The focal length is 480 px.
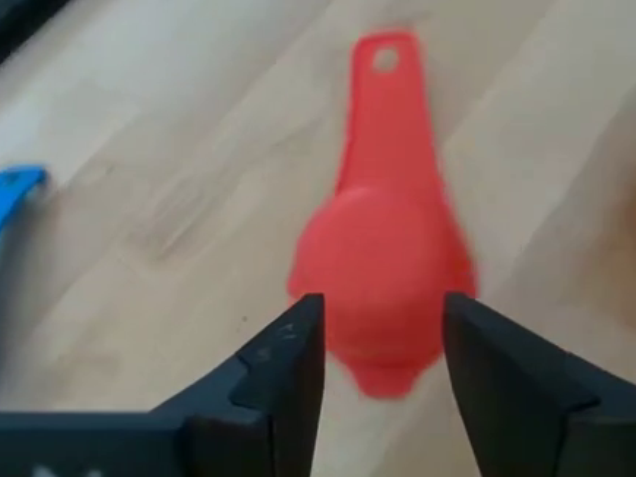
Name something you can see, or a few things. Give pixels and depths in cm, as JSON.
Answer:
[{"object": "red cup", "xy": [379, 269], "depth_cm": 14.2}]

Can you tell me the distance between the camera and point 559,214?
15.9 centimetres

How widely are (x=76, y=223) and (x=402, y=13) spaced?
0.178m

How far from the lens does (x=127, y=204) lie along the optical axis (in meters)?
0.213

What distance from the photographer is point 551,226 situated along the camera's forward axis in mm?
158

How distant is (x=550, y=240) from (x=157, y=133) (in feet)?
0.583

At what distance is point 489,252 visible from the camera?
6.29 inches

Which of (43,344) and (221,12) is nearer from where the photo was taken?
(43,344)

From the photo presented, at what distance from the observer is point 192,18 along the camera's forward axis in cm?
26.1

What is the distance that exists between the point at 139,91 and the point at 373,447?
0.203 m

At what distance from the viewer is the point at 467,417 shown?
0.293 feet

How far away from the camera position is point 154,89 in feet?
0.795

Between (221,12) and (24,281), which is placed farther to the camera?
(221,12)

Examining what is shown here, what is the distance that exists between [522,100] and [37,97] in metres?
0.250

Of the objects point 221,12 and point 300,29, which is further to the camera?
point 221,12

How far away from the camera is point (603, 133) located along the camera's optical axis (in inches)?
6.60

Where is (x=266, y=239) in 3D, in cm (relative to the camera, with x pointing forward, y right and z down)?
(18.6, -2.0, 0.0)

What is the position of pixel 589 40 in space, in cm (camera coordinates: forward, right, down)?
(18.7, 11.1, -8.1)
